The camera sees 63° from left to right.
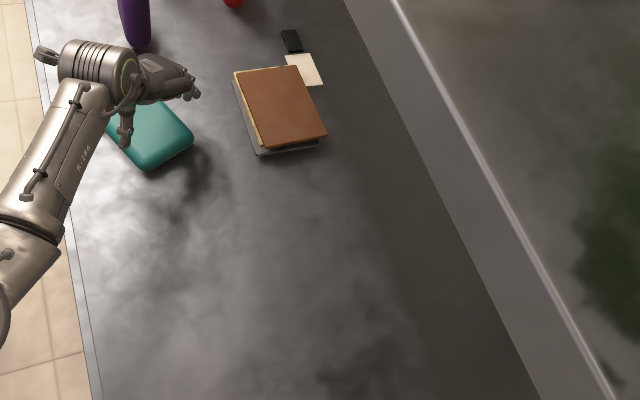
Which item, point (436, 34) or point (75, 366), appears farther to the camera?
point (75, 366)

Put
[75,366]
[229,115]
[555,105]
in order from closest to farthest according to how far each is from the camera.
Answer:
[555,105]
[229,115]
[75,366]

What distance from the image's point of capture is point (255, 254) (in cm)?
89.7

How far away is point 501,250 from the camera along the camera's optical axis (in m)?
0.160

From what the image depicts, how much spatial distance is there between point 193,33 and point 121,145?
1.220 ft

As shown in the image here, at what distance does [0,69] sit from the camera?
1.803 meters

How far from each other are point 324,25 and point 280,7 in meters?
0.109

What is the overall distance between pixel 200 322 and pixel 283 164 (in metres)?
0.337

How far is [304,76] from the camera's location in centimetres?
111.0

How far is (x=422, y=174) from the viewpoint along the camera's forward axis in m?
1.064

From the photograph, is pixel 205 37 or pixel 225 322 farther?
pixel 205 37

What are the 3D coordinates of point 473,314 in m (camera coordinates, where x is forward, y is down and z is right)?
(0.941, 0.208, 0.279)

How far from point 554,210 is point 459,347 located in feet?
2.648

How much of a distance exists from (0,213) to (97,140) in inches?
5.54

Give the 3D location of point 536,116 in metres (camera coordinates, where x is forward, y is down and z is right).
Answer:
(0.176, -0.028, 0.073)

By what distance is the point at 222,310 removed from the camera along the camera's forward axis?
2.750 feet

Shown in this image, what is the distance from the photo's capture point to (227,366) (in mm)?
800

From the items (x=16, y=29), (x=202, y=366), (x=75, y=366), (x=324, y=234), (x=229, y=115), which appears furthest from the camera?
(x=16, y=29)

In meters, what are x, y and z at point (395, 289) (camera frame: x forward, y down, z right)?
(0.928, 0.160, 0.135)

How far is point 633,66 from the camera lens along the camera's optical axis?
0.662 feet

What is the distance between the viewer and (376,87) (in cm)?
114.8

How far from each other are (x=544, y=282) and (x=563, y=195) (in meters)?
0.032

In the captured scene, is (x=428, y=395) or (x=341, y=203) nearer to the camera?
(x=428, y=395)
